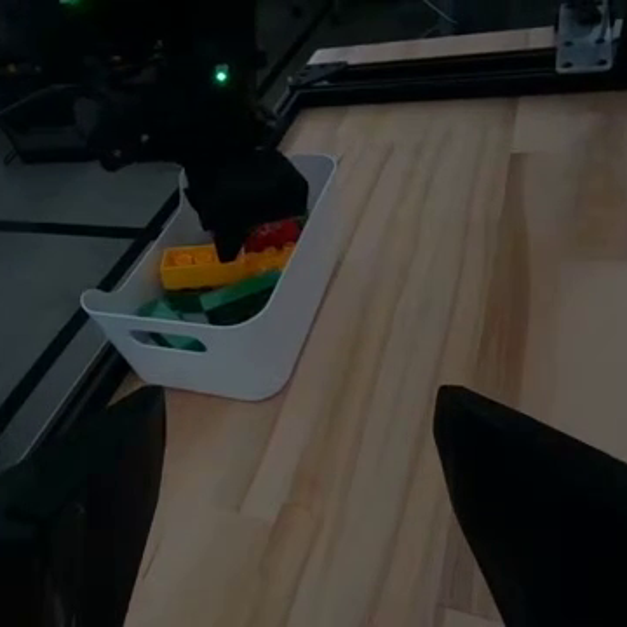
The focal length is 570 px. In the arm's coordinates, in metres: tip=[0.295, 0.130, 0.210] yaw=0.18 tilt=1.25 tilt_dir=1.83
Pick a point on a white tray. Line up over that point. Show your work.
White tray: pixel (241, 368)
Where the gripper would land: below the picture
Offset right in the picture ≈ -0.062 m
Offset up in the picture ≈ 0.189 m
Picture right, in the arm's axes = (cos(yaw), sin(yaw)) = (cos(0.18), sin(0.18)) = (0.984, 0.179)
Picture up, in the arm's axes = (-sin(yaw), cos(yaw)) = (-0.179, 0.984)
Move = offset right × picture right + offset up × picture up = -0.062 × (0.984, 0.179) + 0.189 × (-0.179, 0.984) = (-0.095, 0.175) m
New position = tip + move = (0.295, 0.130) + (-0.095, 0.175) = (0.200, 0.305) m
Distance to move = √((-0.095)² + 0.175²) = 0.199 m
Already lined up (within 0.02 m)? 0.199 ≥ 0.02, so no
